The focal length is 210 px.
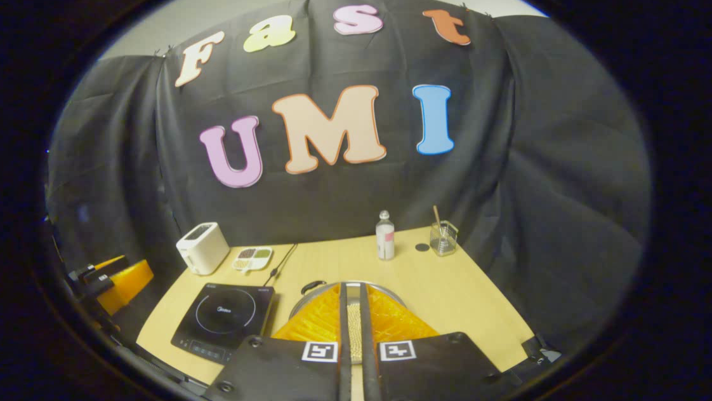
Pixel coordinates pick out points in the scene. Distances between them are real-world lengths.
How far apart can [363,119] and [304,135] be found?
21.4 cm

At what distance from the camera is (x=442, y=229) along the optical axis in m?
0.674

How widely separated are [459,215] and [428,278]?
0.424 m

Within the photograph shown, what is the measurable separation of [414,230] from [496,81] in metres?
0.838

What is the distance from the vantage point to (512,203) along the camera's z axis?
724 millimetres

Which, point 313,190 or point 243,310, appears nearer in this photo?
point 243,310

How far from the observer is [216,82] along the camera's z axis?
0.528m

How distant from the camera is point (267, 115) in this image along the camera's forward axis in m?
0.622

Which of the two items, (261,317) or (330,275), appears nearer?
(261,317)

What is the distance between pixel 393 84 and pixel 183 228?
3.995 ft

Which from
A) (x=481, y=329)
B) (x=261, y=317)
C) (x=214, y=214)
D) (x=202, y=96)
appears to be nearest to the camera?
(x=481, y=329)

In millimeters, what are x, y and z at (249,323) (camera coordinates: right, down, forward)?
(-261, 349, 368)

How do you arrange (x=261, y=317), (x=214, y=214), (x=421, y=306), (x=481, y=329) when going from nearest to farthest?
(x=481, y=329)
(x=261, y=317)
(x=421, y=306)
(x=214, y=214)

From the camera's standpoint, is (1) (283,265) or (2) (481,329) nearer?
(2) (481,329)

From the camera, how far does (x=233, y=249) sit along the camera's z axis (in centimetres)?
82.8

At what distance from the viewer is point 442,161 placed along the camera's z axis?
2.419 ft

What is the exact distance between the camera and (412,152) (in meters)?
0.717

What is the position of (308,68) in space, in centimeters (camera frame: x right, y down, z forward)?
(-16.3, -52.6, 56.1)

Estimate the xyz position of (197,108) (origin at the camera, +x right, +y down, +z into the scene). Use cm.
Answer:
(-65.3, -43.7, 56.7)

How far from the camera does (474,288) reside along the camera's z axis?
468mm

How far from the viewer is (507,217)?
0.765 metres

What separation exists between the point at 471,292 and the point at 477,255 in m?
0.583

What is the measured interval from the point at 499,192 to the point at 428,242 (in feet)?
1.503
